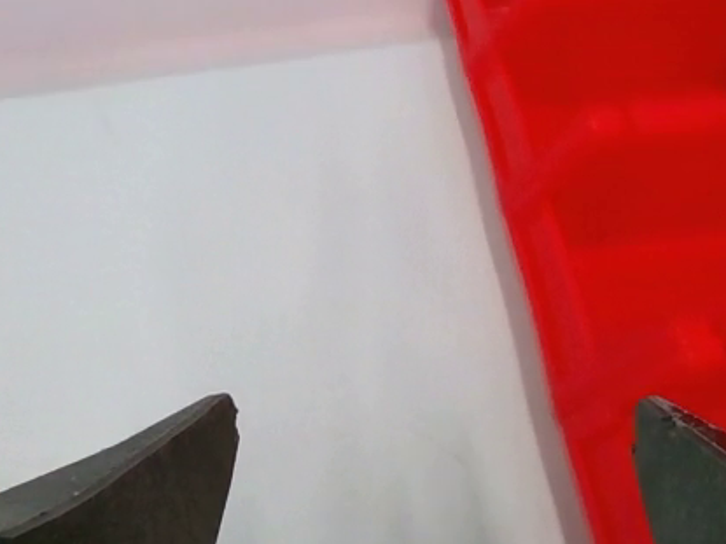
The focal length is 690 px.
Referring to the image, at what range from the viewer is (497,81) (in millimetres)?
395

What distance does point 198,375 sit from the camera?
14.04 inches

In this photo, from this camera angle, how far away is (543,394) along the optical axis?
320 mm

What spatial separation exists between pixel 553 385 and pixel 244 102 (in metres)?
0.315

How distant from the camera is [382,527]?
0.291 metres

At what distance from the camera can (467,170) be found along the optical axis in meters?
0.427

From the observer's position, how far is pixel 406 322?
359 mm

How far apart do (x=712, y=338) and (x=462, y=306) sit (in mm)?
141

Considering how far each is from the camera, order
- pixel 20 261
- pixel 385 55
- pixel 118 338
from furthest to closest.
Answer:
1. pixel 385 55
2. pixel 20 261
3. pixel 118 338

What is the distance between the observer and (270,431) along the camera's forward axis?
330 mm

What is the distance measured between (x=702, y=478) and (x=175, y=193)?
0.394 m

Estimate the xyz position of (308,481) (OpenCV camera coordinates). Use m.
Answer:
(-0.025, 0.096, 0.310)

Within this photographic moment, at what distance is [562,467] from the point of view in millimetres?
295

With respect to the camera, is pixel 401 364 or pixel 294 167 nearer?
pixel 401 364

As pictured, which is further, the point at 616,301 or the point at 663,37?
the point at 663,37

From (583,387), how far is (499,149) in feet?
0.522

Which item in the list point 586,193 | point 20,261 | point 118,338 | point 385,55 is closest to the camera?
point 586,193

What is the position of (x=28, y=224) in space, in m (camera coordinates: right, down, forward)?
(-0.205, -0.028, 0.448)

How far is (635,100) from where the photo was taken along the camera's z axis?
1.355 feet

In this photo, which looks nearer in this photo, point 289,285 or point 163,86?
point 289,285

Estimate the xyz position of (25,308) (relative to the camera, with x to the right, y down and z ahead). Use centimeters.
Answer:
(-18.8, 2.2, 40.3)

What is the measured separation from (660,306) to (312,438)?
187 mm

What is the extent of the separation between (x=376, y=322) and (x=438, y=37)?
0.262 metres
